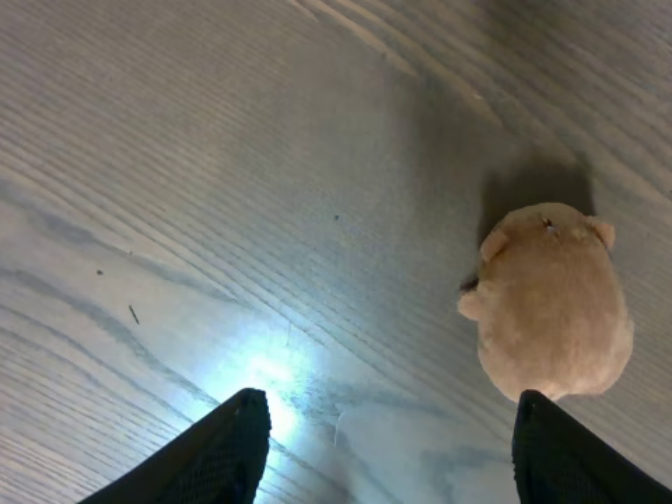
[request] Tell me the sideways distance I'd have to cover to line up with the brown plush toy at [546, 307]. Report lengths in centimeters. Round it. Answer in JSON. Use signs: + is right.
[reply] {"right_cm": 8}
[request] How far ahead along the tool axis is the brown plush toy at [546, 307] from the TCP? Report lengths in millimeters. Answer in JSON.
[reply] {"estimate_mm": 115}
